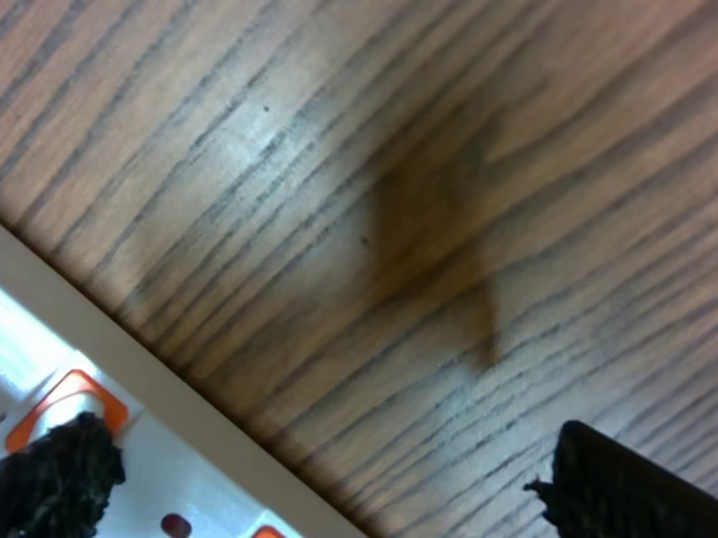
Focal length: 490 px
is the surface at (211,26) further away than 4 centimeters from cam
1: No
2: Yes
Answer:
2
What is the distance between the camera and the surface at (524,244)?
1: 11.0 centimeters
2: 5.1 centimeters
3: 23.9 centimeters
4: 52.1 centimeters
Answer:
1
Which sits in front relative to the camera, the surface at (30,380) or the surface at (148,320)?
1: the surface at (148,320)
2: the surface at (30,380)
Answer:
2
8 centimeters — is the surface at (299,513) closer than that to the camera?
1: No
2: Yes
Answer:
1
